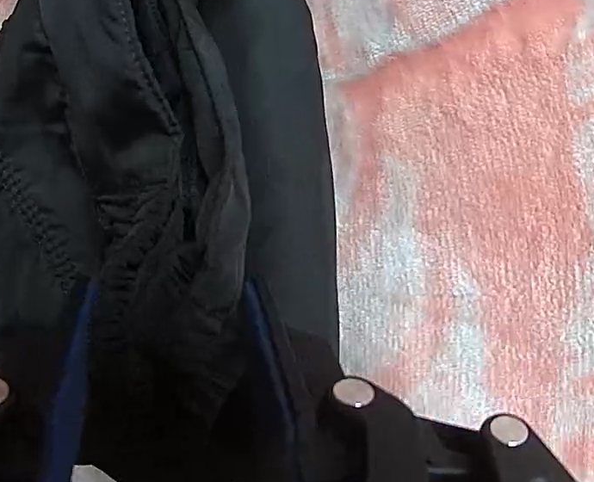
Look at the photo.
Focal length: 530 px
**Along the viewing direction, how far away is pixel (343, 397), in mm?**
84

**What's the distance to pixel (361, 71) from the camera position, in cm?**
19

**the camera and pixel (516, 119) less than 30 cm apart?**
yes

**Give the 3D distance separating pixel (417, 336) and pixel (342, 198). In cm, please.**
6

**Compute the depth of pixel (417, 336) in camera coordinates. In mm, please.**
175

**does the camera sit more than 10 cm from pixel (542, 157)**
yes

